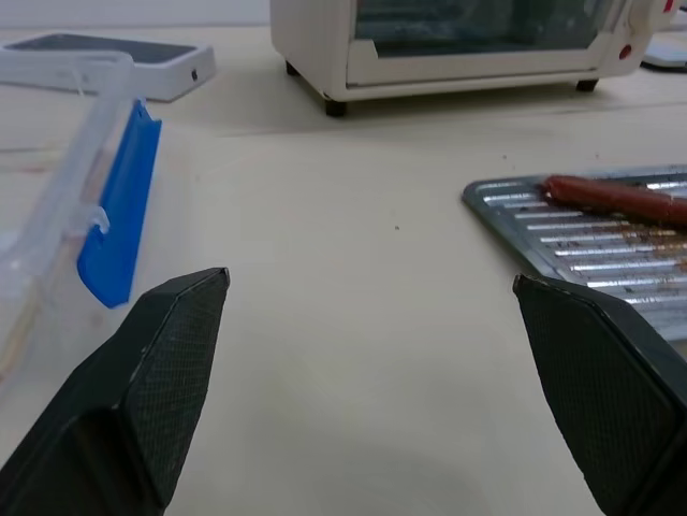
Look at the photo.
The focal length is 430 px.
> Given the point at column 583, row 353 and the point at column 558, row 66, return the one farther from the camera. Answer in JSON.
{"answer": "point at column 558, row 66"}
> Which of the point at column 149, row 377 and the point at column 447, row 233 is the camera farther from? Answer in JSON.
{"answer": "point at column 447, row 233"}
> Distance between the point at column 44, row 41 and the point at column 617, row 48 please
(Unit: inches) Answer in JSON.
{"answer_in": 22.0}
> Could you estimate how far the point at column 44, row 41 is from the camera, in inches? Answer in JSON.
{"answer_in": 16.6}
> Depth of the point at column 617, row 48 from the viewer, in inches? Answer in JSON.
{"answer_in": 15.3}
> Find the depth of the point at column 483, row 273. (Unit: inches) Answer in JSON.
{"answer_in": 7.6}
